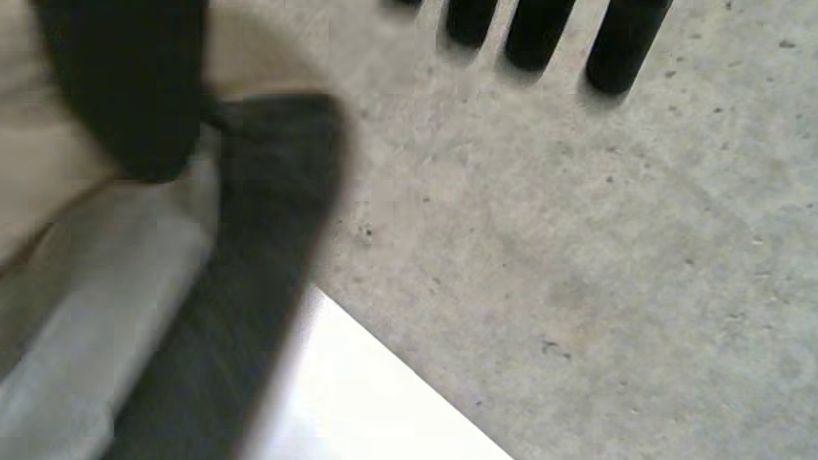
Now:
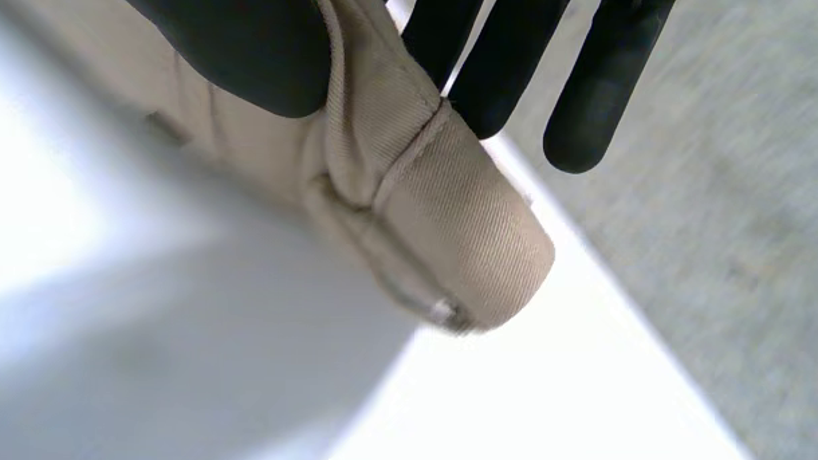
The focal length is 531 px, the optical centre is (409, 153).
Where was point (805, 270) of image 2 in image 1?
[607, 329]
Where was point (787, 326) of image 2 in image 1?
[608, 392]
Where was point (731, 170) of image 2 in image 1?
[518, 244]
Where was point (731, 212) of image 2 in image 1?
[528, 287]
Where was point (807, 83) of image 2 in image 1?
[561, 143]
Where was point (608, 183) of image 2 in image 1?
[404, 283]
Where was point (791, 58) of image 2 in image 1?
[541, 121]
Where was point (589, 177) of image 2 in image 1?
[384, 282]
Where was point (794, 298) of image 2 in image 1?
[606, 361]
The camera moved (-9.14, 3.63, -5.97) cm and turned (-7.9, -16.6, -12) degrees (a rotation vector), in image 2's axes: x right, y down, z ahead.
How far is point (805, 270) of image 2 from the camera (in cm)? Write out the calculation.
In image 1: (607, 329)
Lens distortion: small
Without the rotation = (607, 329) rotated by (7.9, 16.6, 12) degrees = (753, 329)
Disparity in y = 329 − 270 = 59 px
Pixels from centre = 329 − 153 = 176 px
Depth = (focal length × move down − pixels from centre × move ahead) ÷ disparity = (531 × 3.63 − 176 × (-5.97)) ÷ 59 = (1927.53 − (-1050.72)) ÷ 59 = 2978.25 ÷ 59 = 50.5 cm
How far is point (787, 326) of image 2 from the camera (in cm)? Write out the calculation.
In image 1: (608, 392)
Lens distortion: small
Without the rotation = (608, 392) rotated by (7.9, 16.6, 12) degrees = (734, 392)
Disparity in y = 392 − 326 = 66 px
Pixels from centre = 392 − 153 = 239 px
Depth = (focal length × move down − pixels from centre × move ahead) ÷ disparity = (531 × 3.63 − 239 × (-5.97)) ÷ 66 = (1927.53 − (-1426.83)) ÷ 66 = 3354.36 ÷ 66 = 50.8 cm
